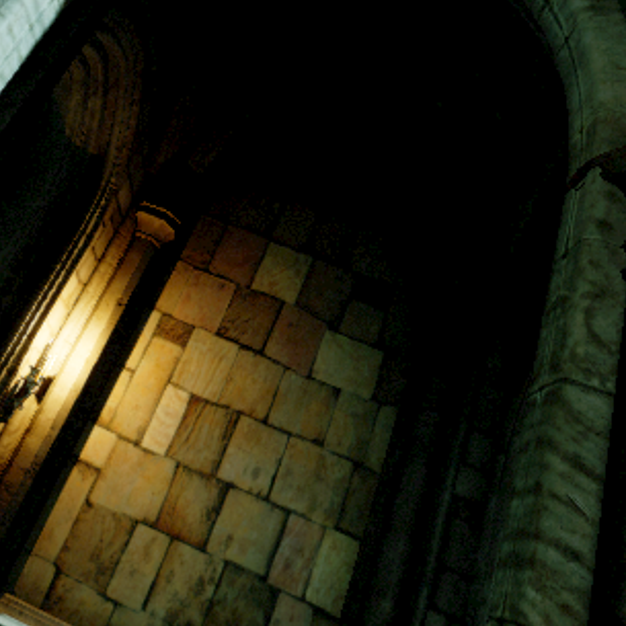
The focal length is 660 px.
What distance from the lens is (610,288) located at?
94.3 inches

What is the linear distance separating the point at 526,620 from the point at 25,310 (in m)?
5.59

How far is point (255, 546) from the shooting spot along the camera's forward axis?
7.57 meters

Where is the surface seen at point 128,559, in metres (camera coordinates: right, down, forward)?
(-2.00, 2.52, 7.32)

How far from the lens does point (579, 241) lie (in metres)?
2.50

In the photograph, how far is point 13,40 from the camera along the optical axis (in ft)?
8.23

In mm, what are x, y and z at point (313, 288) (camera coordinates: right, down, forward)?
(-42, -378, 8648)

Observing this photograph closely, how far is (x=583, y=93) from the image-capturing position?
2.85 metres

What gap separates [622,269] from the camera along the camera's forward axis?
2.42 metres

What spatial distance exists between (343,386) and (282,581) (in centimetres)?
218

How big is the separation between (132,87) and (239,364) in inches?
140

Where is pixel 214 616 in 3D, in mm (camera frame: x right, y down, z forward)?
(-1066, 3013, 7302)

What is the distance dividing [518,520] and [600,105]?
1634mm

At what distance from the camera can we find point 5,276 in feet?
20.5

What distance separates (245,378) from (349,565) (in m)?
2.26

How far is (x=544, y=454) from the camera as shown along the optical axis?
2.21 m

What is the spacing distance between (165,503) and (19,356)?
2.34 metres

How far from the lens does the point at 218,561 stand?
7469 millimetres
